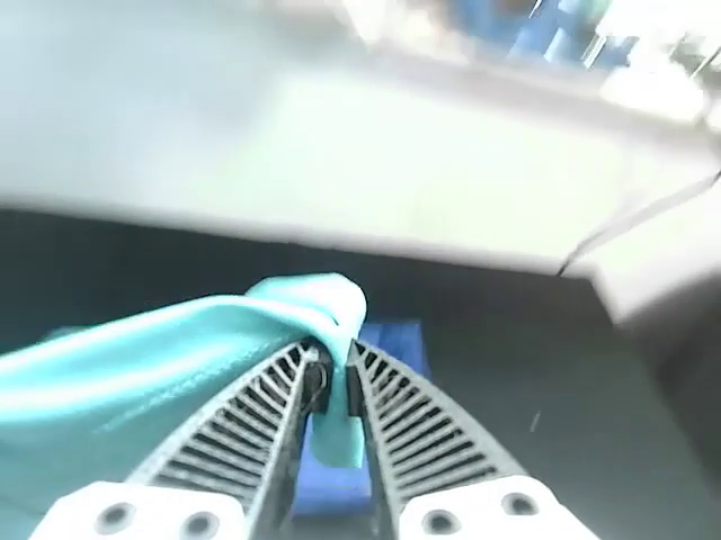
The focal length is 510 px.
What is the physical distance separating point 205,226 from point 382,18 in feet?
0.947

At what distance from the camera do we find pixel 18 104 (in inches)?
17.29

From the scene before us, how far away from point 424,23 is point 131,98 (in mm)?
257

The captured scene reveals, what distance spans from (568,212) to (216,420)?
58.1 centimetres

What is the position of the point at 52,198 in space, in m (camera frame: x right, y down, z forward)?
(-0.307, -0.065, 0.521)

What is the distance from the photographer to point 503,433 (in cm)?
48.4

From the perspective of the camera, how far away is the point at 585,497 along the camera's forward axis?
1.512 feet

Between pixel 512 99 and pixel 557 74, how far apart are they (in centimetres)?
4.3

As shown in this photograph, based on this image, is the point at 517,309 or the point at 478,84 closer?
the point at 478,84

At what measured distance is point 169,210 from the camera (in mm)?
547

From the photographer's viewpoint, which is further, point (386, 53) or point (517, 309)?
point (517, 309)

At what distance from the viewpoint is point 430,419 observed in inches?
3.85

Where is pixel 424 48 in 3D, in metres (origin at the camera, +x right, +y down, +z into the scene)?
(0.058, -0.179, 0.429)

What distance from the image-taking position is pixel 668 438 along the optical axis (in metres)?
0.529

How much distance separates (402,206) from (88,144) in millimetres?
321

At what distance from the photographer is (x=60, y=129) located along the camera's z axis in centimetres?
46.3

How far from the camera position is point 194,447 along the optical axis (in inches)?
3.57

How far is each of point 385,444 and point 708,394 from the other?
68.6cm

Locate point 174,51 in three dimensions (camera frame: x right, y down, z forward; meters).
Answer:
(-0.145, -0.170, 0.413)

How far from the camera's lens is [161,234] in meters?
0.542

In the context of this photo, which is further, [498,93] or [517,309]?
[517,309]
